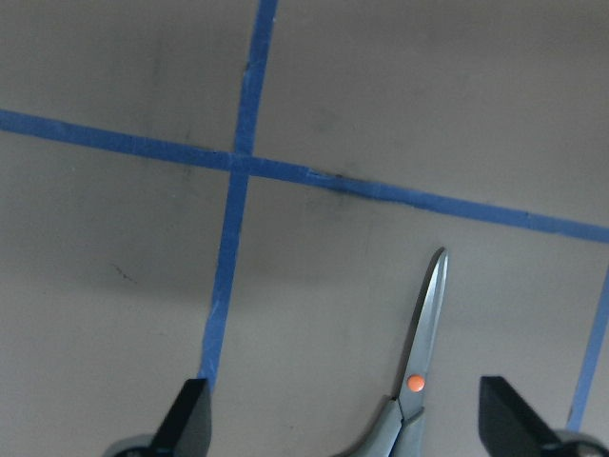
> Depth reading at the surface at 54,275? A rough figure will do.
Close to 232 mm.
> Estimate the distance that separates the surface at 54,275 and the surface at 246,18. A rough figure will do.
I'd say 169 mm.
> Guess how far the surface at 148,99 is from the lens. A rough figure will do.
Roughly 228 mm.
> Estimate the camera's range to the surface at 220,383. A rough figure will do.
251 mm.
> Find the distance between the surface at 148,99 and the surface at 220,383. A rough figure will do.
Close to 160 mm.
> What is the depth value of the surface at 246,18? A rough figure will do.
About 229 mm.
